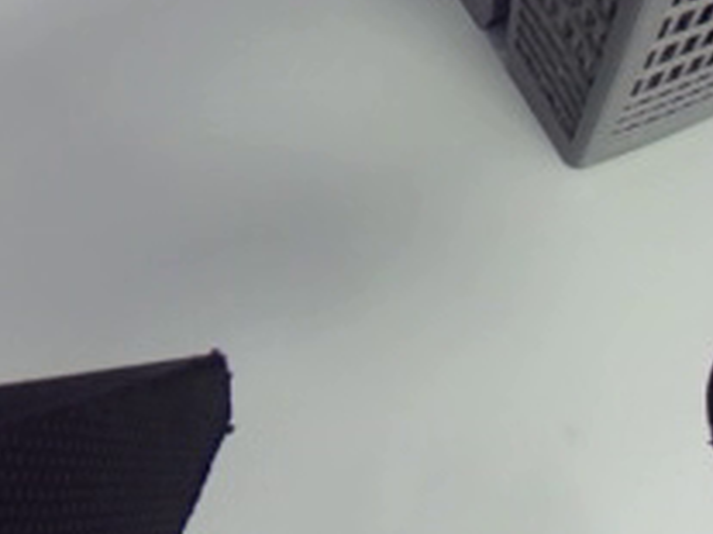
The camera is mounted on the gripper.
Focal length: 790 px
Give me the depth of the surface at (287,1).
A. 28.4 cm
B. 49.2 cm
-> A
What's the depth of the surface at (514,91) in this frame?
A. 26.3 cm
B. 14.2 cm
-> A
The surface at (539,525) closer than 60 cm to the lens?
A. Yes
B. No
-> A
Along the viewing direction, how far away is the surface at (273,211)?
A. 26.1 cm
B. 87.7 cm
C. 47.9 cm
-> A
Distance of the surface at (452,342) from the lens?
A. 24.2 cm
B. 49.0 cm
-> A
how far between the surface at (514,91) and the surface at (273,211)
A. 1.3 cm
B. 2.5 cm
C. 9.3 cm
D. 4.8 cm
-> C
